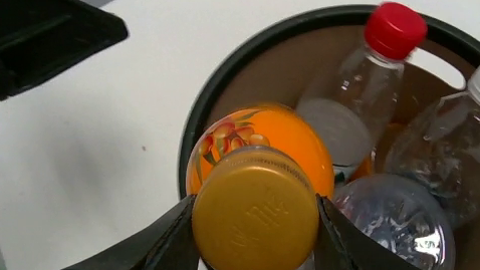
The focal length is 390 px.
If you set aside whichever of the orange bottle near (x=260, y=164) and the red cap near (x=394, y=29) is farther from the camera, is the orange bottle near (x=260, y=164) what remains? -> yes
Slicing the image top to bottom at a point between the orange bottle near (x=260, y=164) and the red cap near (x=394, y=29), would the red cap near (x=394, y=29) be in the left or right half? -> right
Listing them right to left as the camera sees them, which should I name first, the orange bottle near (x=260, y=164) or the red cap near (x=394, y=29)? -> the red cap
Is it true that the red cap near (x=394, y=29) is closer to the camera than the orange bottle near (x=260, y=164)? -> no
